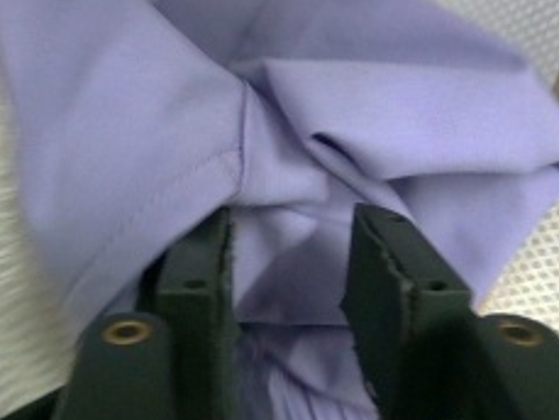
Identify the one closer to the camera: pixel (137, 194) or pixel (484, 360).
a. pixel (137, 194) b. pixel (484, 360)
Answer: b
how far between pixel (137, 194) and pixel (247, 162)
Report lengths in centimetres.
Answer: 2.3 cm
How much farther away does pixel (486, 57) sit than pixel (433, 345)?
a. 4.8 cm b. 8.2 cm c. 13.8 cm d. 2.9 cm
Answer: b
